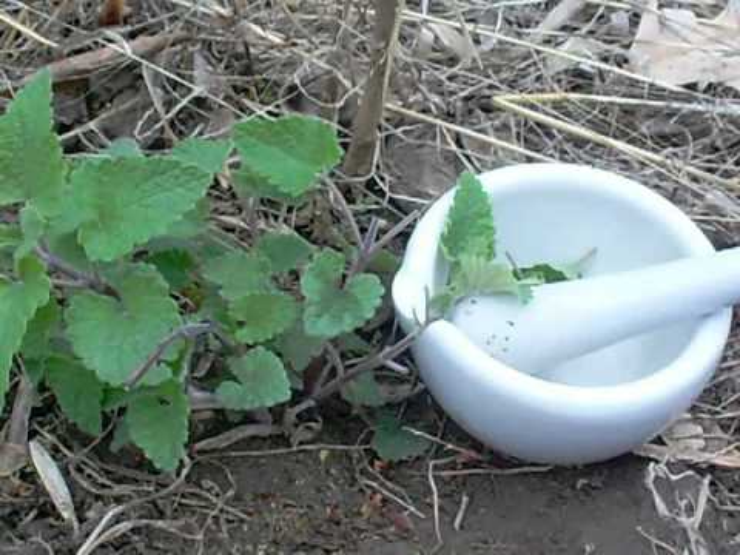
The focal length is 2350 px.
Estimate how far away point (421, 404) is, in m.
0.871
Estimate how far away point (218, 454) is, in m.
0.844
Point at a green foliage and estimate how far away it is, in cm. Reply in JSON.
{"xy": [287, 151], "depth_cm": 82.0}
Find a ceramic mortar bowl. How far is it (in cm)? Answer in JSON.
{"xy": [588, 383], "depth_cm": 87.7}
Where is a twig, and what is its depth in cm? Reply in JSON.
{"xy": [366, 366], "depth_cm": 83.6}
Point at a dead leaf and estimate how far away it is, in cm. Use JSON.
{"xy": [53, 483], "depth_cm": 82.4}
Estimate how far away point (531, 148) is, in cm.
97.4
